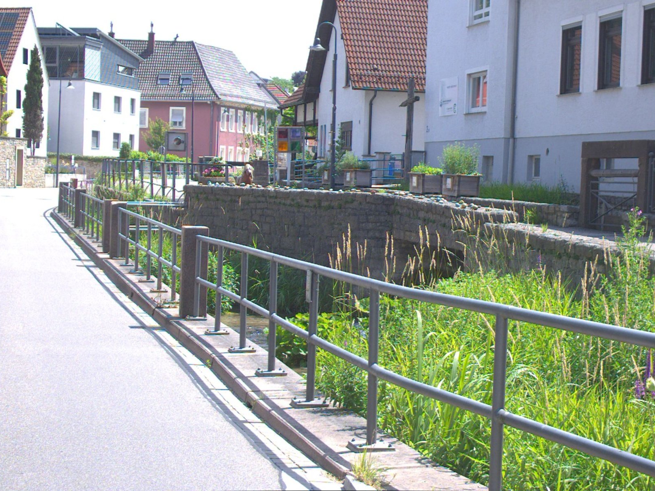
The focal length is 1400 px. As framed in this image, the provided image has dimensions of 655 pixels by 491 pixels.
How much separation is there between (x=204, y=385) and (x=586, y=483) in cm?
529

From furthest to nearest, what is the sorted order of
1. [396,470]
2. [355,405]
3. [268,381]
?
1. [268,381]
2. [355,405]
3. [396,470]

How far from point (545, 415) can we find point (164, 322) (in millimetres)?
10711

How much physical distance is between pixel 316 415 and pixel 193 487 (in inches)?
94.6

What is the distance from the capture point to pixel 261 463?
8.27m

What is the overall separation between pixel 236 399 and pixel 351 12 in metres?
49.9

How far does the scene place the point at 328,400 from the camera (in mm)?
10482

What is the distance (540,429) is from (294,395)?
12.9ft

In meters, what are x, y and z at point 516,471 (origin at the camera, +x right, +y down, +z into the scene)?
(0.94, 1.12, 7.01)

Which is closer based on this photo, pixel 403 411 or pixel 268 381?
pixel 403 411

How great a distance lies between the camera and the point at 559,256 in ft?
56.2

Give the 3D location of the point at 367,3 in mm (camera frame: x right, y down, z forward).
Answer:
(1632, -9721, 56696)

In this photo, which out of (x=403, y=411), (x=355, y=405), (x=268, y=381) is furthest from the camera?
(x=268, y=381)

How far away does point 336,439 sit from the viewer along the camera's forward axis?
29.3 ft

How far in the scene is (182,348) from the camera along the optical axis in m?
14.6

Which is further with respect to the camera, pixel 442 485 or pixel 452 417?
pixel 452 417

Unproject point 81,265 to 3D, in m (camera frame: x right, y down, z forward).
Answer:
(-4.74, 0.39, 27.05)

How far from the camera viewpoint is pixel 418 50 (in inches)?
2178

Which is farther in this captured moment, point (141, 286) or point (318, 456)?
point (141, 286)

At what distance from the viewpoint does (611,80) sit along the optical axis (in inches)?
1352

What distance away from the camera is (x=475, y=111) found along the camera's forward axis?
4394cm

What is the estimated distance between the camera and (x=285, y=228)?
25702 mm

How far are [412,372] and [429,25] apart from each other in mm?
48514
